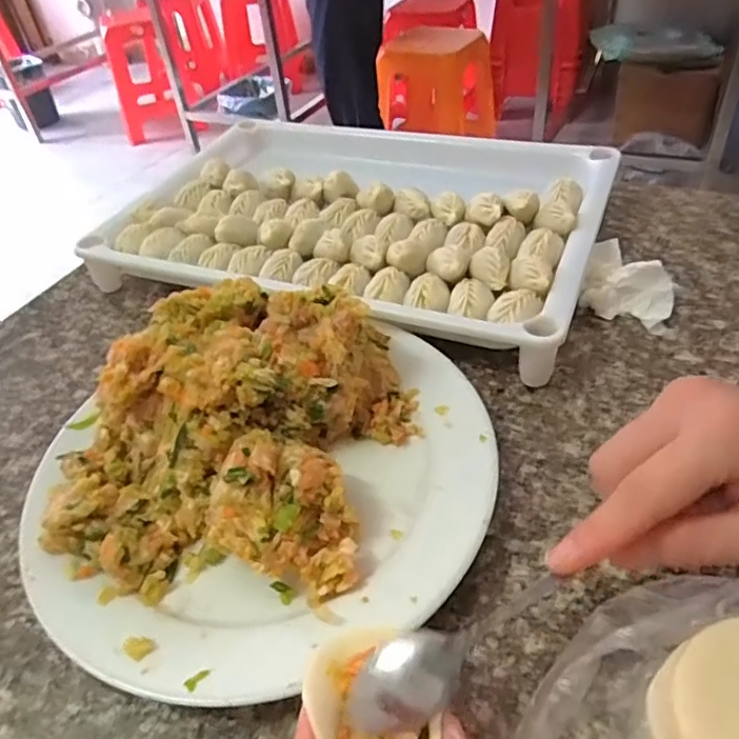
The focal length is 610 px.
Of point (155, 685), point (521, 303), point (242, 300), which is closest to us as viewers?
point (155, 685)

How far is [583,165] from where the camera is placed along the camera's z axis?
51.4 cm

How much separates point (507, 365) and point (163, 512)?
0.23 meters

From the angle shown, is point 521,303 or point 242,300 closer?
point 242,300

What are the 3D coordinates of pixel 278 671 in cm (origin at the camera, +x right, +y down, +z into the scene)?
(-3.8, 12.5, 25.3)

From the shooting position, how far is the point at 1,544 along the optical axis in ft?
1.12

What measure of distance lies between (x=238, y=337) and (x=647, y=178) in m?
1.66

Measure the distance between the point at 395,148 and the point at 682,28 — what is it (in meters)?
2.11

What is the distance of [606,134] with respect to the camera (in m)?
2.37

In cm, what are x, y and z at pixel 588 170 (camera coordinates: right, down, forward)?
(18.2, -16.6, 50.9)

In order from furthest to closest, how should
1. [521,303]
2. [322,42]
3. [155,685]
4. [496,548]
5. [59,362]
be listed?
1. [322,42]
2. [59,362]
3. [521,303]
4. [496,548]
5. [155,685]

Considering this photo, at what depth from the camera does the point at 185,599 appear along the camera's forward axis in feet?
0.96

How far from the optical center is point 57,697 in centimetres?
27.8

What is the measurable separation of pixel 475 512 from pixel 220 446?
131 millimetres

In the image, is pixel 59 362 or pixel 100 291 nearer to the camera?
pixel 59 362

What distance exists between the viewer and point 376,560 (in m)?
0.30

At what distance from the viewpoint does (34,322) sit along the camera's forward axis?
1.603 ft

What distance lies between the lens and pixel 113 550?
289 mm

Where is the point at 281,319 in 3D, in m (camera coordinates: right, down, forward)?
(-0.047, -0.027, 0.329)

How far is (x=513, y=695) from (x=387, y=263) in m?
0.28

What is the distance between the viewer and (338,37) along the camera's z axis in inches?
68.40

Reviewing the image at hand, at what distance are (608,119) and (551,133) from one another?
8.31 inches

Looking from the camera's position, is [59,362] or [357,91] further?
[357,91]
